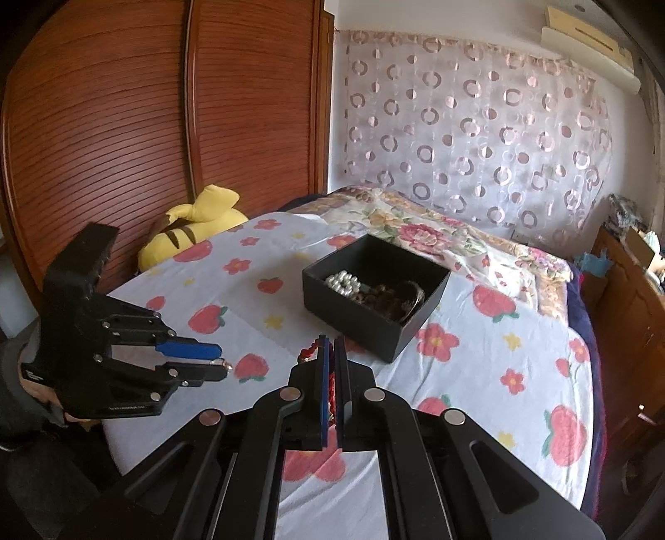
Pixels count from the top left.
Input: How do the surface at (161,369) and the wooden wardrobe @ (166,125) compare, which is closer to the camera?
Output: surface at (161,369)
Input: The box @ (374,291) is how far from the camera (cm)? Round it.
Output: 30
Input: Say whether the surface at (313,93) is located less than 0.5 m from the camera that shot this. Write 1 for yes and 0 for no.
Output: 0
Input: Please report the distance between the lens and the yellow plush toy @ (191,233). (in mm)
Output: 657
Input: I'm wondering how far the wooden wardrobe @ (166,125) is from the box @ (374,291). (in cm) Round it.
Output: 86
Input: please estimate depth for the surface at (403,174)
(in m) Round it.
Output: 1.92
